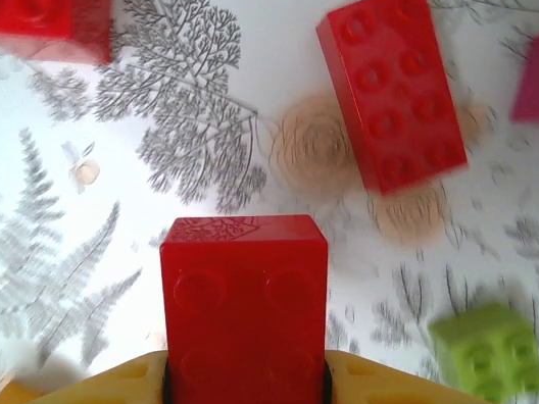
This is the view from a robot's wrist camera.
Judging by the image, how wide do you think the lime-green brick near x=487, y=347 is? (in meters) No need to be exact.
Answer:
~0.04 meters
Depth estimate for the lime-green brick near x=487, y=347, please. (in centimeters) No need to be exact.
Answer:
~15 centimeters
